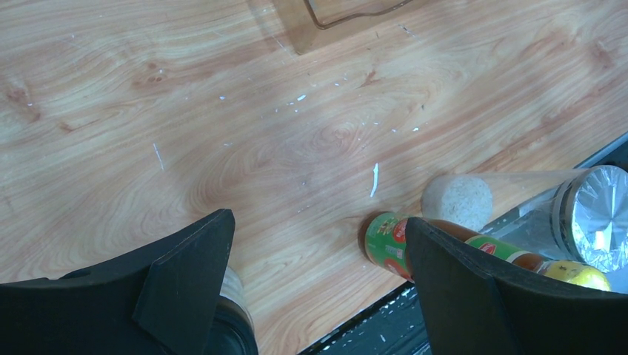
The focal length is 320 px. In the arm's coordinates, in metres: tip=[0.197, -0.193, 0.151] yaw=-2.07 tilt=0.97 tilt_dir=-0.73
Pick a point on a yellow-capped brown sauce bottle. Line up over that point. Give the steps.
Yellow-capped brown sauce bottle: at (387, 241)
Spot straight below the gripper: (269, 210)
Gap right in the picture ≈ 0.088 m
Gap up in the picture ≈ -0.023 m
Picture right, in the arm's axes = (cos(yaw), sin(yaw)) = (cos(-2.07), sin(-2.07)) = (-0.479, -0.878)
Picture up, in the arm's axes = (-sin(yaw), cos(yaw)) = (0.878, -0.479)
Move = gap right × picture right + gap up × picture up = 0.088 × (-0.479, -0.878) + (-0.023) × (0.878, -0.479) = (-0.062, -0.066) m
New position = tip + move = (0.197, -0.193) + (-0.062, -0.066) = (0.135, -0.259) m
Length of the move = √((-0.062)² + (-0.066)²) = 0.091 m
Lined up before the move (within 0.02 m)? 0.091 ≥ 0.02, so no
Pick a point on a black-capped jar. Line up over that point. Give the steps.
Black-capped jar: at (231, 328)
Spot straight below the gripper: (269, 210)
Gap right in the picture ≈ -0.036 m
Gap up in the picture ≈ -0.061 m
Picture right, in the arm's axes = (cos(yaw), sin(yaw)) = (cos(-2.07), sin(-2.07)) = (-0.479, -0.878)
Picture up, in the arm's axes = (-sin(yaw), cos(yaw)) = (0.878, -0.479)
Move = gap right × picture right + gap up × picture up = -0.036 × (-0.479, -0.878) + (-0.061) × (0.878, -0.479) = (-0.036, 0.061) m
New position = tip + move = (0.197, -0.193) + (-0.036, 0.061) = (0.161, -0.132) m
Length of the move = √((-0.036)² + 0.061²) = 0.071 m
Lined up before the move (within 0.02 m)? 0.071 ≥ 0.02, so no
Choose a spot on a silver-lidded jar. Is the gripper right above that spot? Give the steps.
Silver-lidded jar: at (601, 214)
Spot straight below the gripper: (269, 210)
Gap right in the picture ≈ 0.182 m
Gap up in the picture ≈ 0.003 m
Picture right, in the arm's axes = (cos(yaw), sin(yaw)) = (cos(-2.07), sin(-2.07)) = (-0.479, -0.878)
Picture up, in the arm's axes = (-sin(yaw), cos(yaw)) = (0.878, -0.479)
Move = gap right × picture right + gap up × picture up = 0.182 × (-0.479, -0.878) + 0.003 × (0.878, -0.479) = (-0.085, -0.161) m
New position = tip + move = (0.197, -0.193) + (-0.085, -0.161) = (0.112, -0.354) m
Length of the move = √((-0.085)² + (-0.161)²) = 0.182 m
Lined up (within 0.02 m)? 0.182 ≥ 0.02, so no
